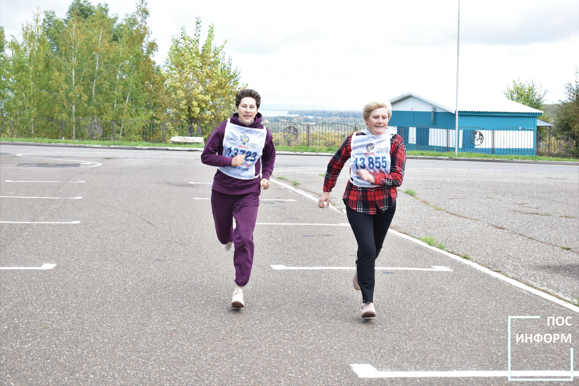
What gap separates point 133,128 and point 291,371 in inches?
1703

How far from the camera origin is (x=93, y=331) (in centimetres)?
449

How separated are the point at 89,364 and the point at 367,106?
9.28ft

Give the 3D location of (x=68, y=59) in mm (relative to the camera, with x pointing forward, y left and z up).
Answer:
(51531, 18168, 10960)

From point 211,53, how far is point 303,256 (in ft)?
115

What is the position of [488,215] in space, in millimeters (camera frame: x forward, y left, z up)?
(11039, -3510, -395)

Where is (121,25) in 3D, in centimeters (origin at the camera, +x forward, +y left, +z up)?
(6378, 1703, 1706)

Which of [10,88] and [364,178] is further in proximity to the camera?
[10,88]

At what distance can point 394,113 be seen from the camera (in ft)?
167

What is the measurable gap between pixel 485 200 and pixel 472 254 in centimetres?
574

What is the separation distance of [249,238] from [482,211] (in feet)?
23.7

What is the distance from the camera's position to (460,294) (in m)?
5.78

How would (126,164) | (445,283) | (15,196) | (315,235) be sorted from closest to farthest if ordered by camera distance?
1. (445,283)
2. (315,235)
3. (15,196)
4. (126,164)

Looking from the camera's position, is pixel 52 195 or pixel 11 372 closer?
pixel 11 372

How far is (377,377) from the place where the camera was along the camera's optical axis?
3.76 metres

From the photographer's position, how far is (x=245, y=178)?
5.50 metres

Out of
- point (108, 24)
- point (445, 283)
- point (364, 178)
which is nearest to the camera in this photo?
point (364, 178)

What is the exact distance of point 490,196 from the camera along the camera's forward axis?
13.9 meters

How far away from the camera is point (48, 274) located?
20.2 ft

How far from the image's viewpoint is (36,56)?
48938 mm

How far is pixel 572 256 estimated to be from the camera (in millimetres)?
7707

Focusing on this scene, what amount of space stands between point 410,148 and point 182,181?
3160 cm

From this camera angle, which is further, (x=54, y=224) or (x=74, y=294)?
(x=54, y=224)
